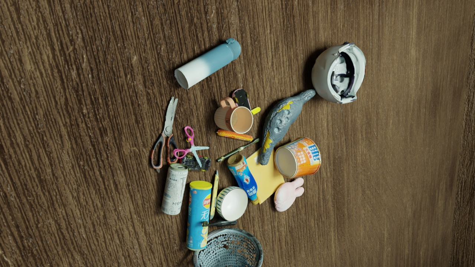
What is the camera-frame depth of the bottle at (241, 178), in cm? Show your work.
Edge pixels: (231, 155), (258, 203)
Real size across the view ≈ 19.1 cm
Apparent size = sqrt((258 - 231)^2 + (203 - 155)^2) = 55 px
Focal length ≈ 340 px
Depth = focal length * real size / apparent size = 340 * 19.1 / 55 = 118.1 cm
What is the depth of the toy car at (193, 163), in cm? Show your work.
Edge pixels: (180, 161), (210, 165)
Real size across the view ≈ 9.4 cm
Apparent size = sqrt((210 - 180)^2 + (165 - 161)^2) = 30 px
Depth = focal length * real size / apparent size = 340 * 9.4 / 30 = 106.5 cm
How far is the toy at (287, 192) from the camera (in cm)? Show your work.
Edge pixels: (303, 178), (275, 206)
Real size across the view ≈ 15.8 cm
Apparent size = sqrt((303 - 275)^2 + (206 - 178)^2) = 40 px
Depth = focal length * real size / apparent size = 340 * 15.8 / 40 = 134.3 cm
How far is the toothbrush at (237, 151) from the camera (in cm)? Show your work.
Edge pixels: (216, 161), (259, 138)
Real size across the view ≈ 16.7 cm
Apparent size = sqrt((259 - 216)^2 + (161 - 138)^2) = 49 px
Depth = focal length * real size / apparent size = 340 * 16.7 / 49 = 115.9 cm
